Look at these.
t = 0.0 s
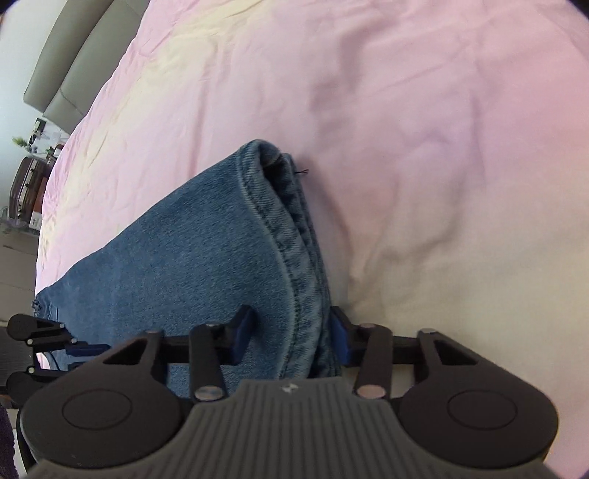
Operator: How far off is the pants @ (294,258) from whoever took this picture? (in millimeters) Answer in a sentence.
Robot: The picture puts the pants @ (294,258) at a depth of 132 mm.
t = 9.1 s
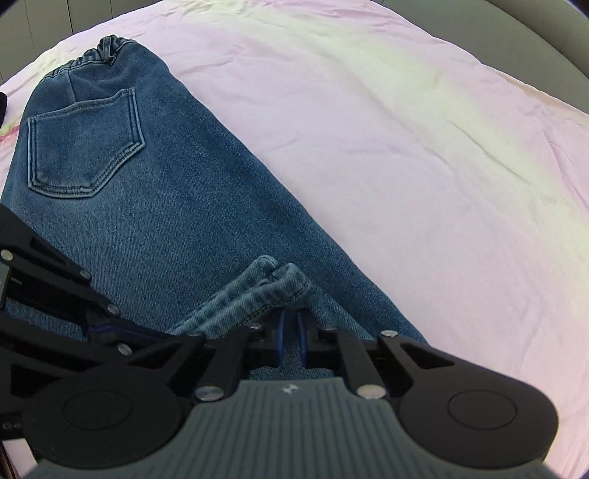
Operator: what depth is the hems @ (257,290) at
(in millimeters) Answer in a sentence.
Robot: Seen from the camera, the hems @ (257,290) lie at a depth of 138 mm.
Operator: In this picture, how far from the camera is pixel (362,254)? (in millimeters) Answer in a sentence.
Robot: From where the picture was taken, pixel (362,254) is about 190 mm away.
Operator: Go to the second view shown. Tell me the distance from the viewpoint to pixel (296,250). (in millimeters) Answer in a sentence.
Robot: The scene depth at pixel (296,250) is 177 mm.
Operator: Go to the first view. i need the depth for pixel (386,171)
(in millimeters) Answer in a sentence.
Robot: The camera is separated from pixel (386,171) by 139 mm.
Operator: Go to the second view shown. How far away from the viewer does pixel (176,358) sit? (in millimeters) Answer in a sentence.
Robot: Pixel (176,358) appears at a camera distance of 70 mm.
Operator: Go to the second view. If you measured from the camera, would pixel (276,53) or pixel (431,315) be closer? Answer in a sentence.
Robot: Between pixel (276,53) and pixel (431,315), the one closer to the camera is pixel (431,315).
